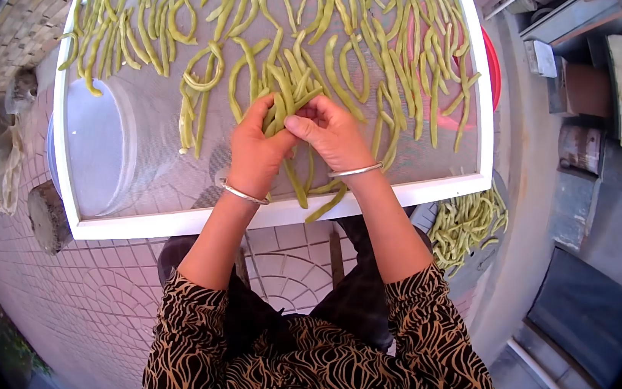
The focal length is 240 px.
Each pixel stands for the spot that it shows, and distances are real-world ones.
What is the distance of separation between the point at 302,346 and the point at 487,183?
1.597 ft

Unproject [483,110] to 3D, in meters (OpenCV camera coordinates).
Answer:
(0.360, -0.168, 0.368)

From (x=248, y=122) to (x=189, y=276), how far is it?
18.8 centimetres

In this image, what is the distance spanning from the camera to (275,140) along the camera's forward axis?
9.72 inches

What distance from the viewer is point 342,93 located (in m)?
0.345

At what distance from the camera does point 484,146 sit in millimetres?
389

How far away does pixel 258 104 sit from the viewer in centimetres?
24.8

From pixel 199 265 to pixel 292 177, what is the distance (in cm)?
18.6

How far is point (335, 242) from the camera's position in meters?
0.787

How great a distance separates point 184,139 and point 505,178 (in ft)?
4.558

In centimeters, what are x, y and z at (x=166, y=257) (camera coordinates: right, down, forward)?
(-21.3, 9.6, 29.3)

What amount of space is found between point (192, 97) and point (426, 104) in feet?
1.310

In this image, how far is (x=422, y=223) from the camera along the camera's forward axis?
0.574 meters

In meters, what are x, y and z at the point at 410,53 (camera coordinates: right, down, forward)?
(0.176, -0.244, 0.331)

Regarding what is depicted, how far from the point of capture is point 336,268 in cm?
69.7

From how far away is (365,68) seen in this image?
337mm

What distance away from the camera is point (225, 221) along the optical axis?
0.235 metres
